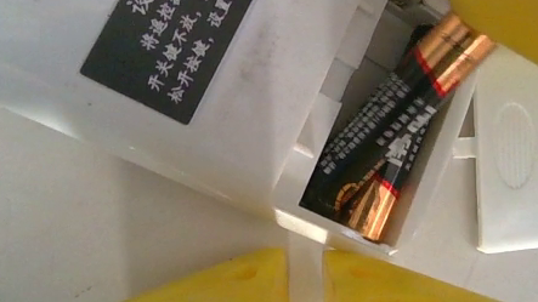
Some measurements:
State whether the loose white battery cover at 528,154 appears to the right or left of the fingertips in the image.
right
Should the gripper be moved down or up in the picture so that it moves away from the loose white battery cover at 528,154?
down
